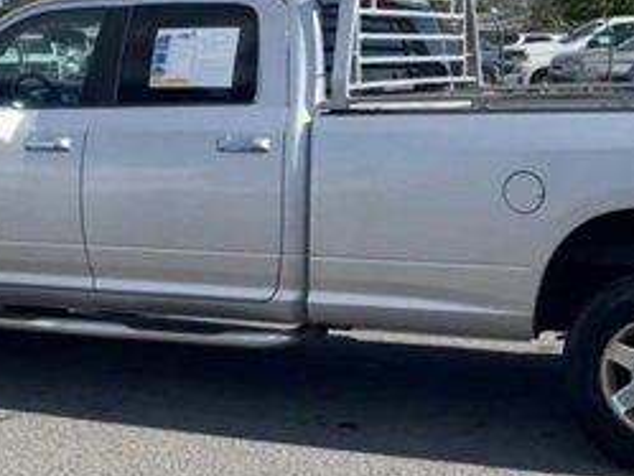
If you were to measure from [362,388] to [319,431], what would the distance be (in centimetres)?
79

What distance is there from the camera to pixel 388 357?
7.72 meters

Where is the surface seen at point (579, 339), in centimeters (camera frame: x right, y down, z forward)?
(101, 39, 558)

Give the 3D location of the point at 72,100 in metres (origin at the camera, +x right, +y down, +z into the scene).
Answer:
(-1.12, -0.63, 6.73)

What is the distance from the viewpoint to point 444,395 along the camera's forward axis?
688 centimetres

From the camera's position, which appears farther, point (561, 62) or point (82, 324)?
point (561, 62)

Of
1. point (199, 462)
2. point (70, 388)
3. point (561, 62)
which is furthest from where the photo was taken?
point (561, 62)

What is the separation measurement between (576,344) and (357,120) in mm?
1288

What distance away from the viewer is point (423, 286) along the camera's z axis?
232 inches

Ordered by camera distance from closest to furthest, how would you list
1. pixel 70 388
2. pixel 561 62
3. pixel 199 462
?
pixel 199 462 < pixel 70 388 < pixel 561 62

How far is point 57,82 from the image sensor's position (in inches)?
269

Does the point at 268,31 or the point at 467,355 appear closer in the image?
the point at 268,31

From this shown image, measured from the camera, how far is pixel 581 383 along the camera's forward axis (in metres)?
5.60

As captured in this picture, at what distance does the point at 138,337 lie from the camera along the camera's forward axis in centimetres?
649

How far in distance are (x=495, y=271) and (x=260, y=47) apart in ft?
4.79

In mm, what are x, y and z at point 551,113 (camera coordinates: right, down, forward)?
(906, -482, 5587)

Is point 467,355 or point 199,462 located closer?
point 199,462

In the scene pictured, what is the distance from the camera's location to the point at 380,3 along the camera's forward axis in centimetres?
700

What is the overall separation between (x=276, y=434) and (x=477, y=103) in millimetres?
1657

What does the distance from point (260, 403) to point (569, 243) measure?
1.84 meters

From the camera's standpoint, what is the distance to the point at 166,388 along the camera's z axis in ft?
23.3

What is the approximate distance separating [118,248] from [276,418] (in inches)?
41.0

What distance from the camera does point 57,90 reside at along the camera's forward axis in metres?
6.80
